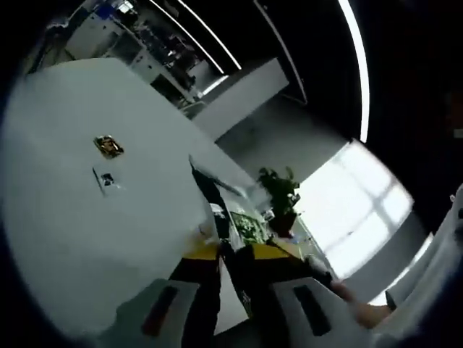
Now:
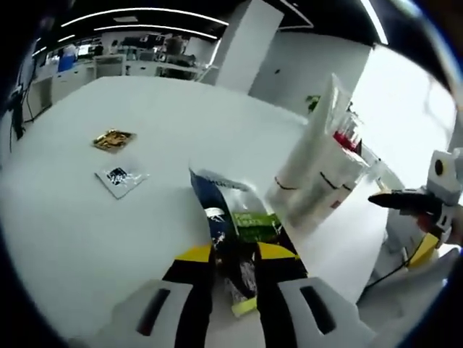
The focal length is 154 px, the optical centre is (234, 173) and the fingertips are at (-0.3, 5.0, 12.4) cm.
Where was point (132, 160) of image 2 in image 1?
[119, 172]
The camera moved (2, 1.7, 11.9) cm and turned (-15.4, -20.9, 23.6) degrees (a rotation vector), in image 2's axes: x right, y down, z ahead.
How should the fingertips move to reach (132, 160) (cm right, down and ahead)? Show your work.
Same point in image 1: (119, 172)
Lens distortion: too large to triangulate
Estimated depth ≈ 18.1 cm
Right of the camera ≈ -14.5 cm
Down from the camera ≈ -1.9 cm
Offset = (right, down, depth) - fingertips = (-14.5, -1.9, 18.1) - (-0.3, 5.0, 12.4) = (-14.2, -6.9, 5.7) cm
Between the fingers? no
